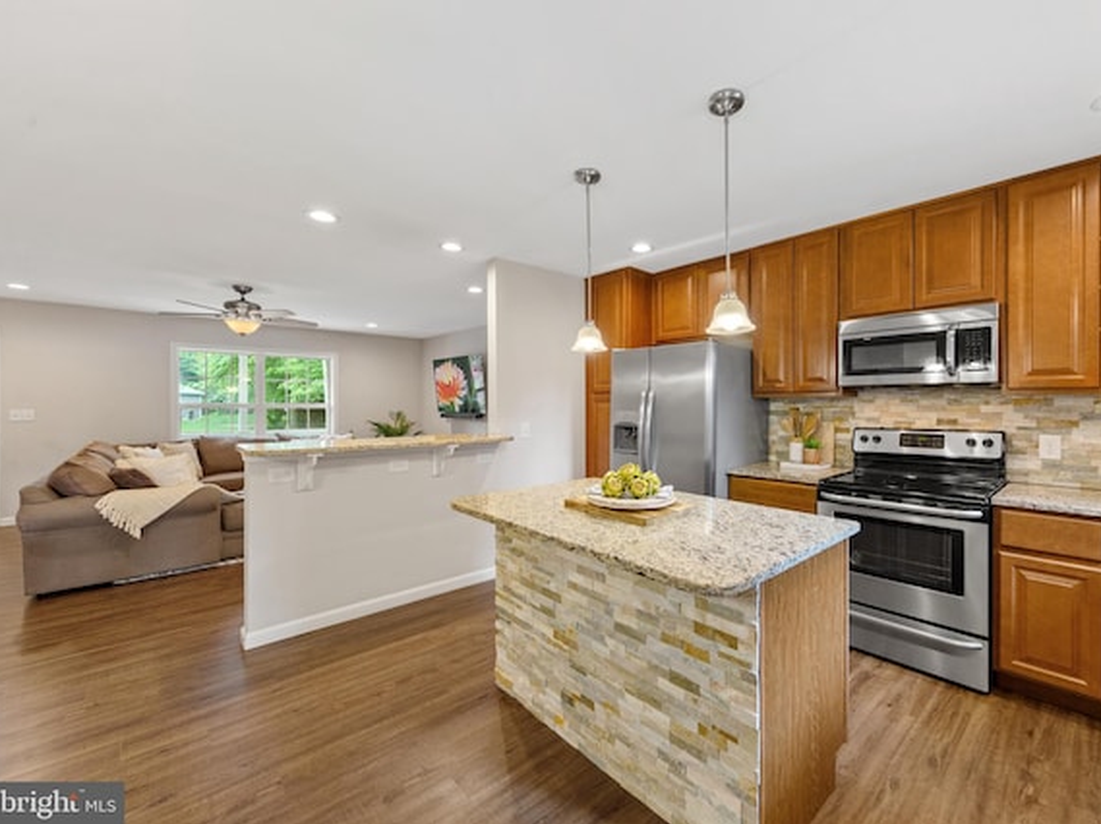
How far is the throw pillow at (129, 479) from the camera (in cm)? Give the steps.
Opposite edges: (108, 475), (157, 485)
Physical size ≈ 39.4 cm
Size in pixels = √((157 - 108)² + (485 - 475)²) = 50 px
Focal length ≈ 500 px
Distance from the camera = focal length · physical size / size in pixels = 500 · 39.4 / 50 = 394.0 cm
